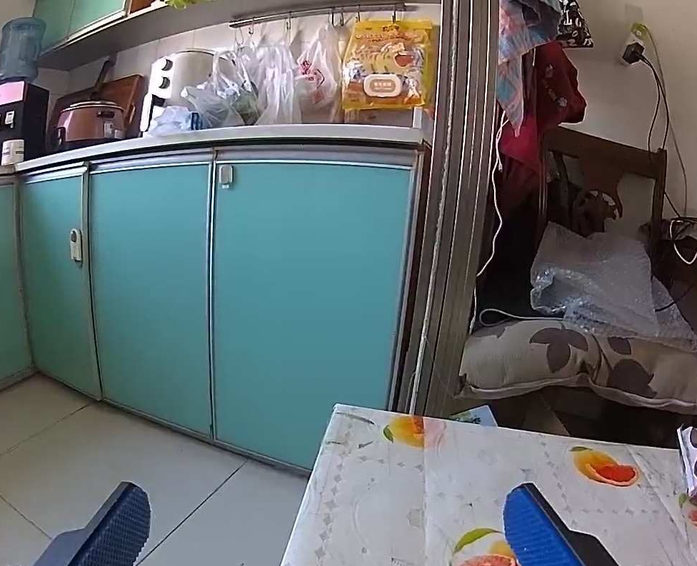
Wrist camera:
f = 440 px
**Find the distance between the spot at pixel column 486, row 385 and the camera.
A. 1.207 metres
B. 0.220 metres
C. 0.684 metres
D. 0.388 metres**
C

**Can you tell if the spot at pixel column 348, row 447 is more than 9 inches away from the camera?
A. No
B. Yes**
B

